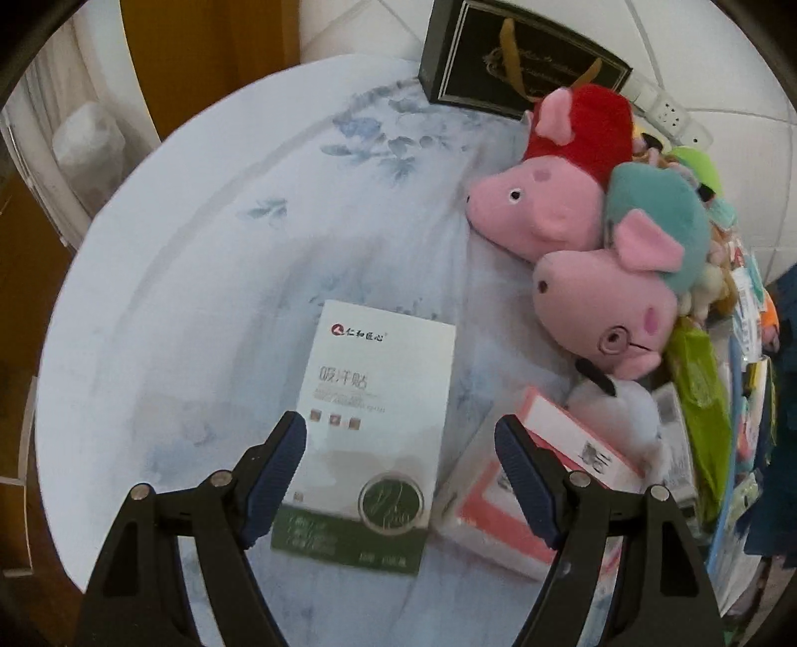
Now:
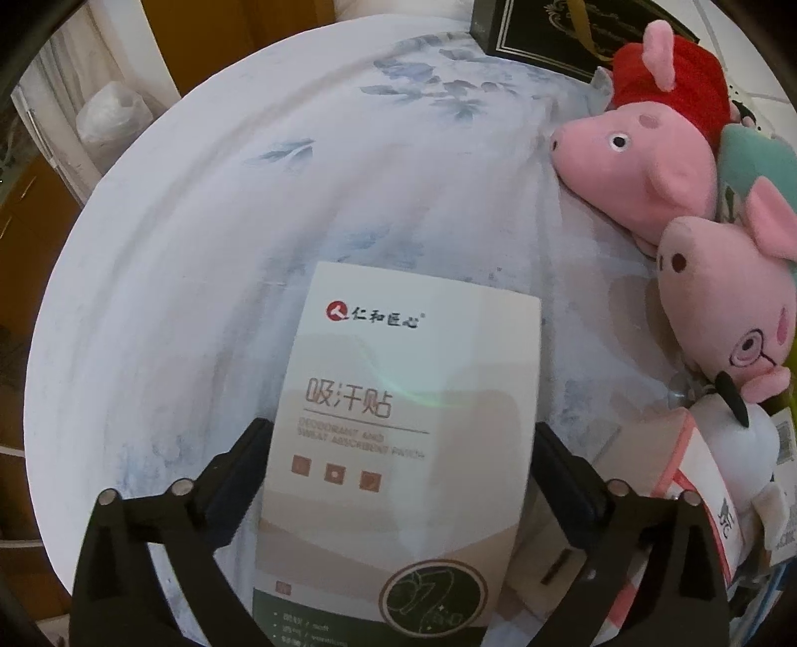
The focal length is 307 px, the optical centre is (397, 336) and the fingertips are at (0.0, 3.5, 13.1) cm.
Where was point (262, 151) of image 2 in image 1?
[248, 206]
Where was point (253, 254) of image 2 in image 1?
[252, 292]
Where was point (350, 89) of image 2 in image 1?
[314, 148]
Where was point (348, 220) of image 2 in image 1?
[317, 267]
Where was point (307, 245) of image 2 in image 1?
[290, 286]
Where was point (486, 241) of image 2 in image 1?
[411, 280]
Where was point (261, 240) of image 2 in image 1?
[256, 282]
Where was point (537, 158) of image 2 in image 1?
[456, 208]
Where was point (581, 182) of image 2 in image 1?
[486, 228]
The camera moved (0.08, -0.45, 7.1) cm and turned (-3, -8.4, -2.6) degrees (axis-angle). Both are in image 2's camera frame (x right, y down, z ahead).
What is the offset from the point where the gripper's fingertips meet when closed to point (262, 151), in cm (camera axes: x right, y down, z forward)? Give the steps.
Same point in image 1: (248, 206)
Lens distortion: noticeable, but triangulation still works here
With the camera's turn undone = (248, 206) rotated by (3, 8.4, 2.6) degrees = (304, 189)
Shift in x = 304 - 262 = 42 px
Pixels from centre = 304 - 397 = -93 px
Depth = (focal length · move right - pixels from centre · move ahead) / shift = (307 · 0.08 - (-93) · 7.1) / 42 = (24.56 - (-660.3)) / 42 = 684.86 / 42 = 16.3 cm
Right of the camera ≈ -9.1 cm
Down from the camera ≈ -12.5 cm
From the fingertips = (right, down, depth) - fingertips = (-9.1, -12.5, 16.3) - (0.0, 3.5, 13.1) = (-9.1, -16.0, 3.2) cm
Between the fingers? no
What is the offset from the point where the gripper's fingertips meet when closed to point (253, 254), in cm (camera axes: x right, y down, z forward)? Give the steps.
Same point in image 1: (252, 292)
Lens distortion: noticeable, but triangulation still works here
With the camera's turn undone = (252, 292) rotated by (3, 8.4, 2.6) degrees = (305, 273)
Shift in x = 305 - 253 = 52 px
Pixels from centre = 305 - 397 = -92 px
Depth = (focal length · move right - pixels from centre · move ahead) / shift = (307 · 0.08 - (-92) · 7.1) / 52 = (24.56 - (-653.2)) / 52 = 677.76 / 52 = 13.0 cm
Right of the camera ≈ -6.8 cm
Down from the camera ≈ -3.9 cm
From the fingertips = (right, down, depth) - fingertips = (-6.8, -3.9, 13.0) - (0.0, 3.5, 13.1) = (-6.8, -7.4, -0.1) cm
Between the fingers? no
